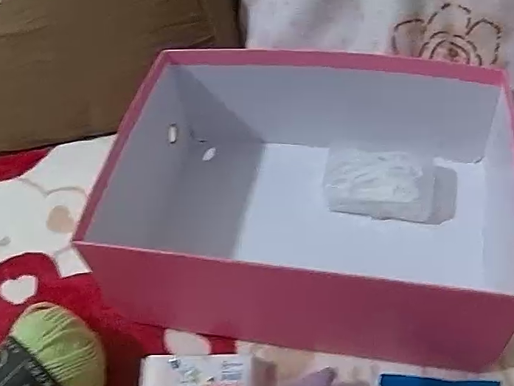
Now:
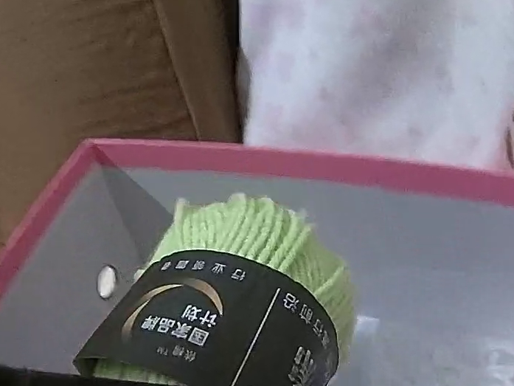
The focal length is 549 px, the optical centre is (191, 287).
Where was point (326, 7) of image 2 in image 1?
out of view
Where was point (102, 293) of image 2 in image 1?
[170, 141]
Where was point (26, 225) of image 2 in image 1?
[139, 94]
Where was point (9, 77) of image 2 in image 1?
[100, 17]
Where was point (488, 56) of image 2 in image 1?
out of view
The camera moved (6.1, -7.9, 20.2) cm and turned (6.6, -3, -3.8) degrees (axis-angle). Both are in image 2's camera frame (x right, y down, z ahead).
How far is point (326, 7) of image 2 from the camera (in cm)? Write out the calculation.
In image 1: out of view, so can't triangulate
Depth ≈ 22.6 cm
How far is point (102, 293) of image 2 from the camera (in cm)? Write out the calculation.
In image 1: (170, 141)
Lens distortion: small
With the camera's turn undone = (170, 141) rotated by (-6.6, 3, 3.8) degrees = (206, 207)
Shift in x = 206 − 102 = 104 px
Pixels from centre = 206 − 191 = 15 px
Depth = (focal length × move right − pixels from centre × move ahead) / shift = (549 × 6.1 − 15 × 20.2) / 104 = (3348.9 − 303) / 104 = 3045.9 / 104 = 29.3 cm
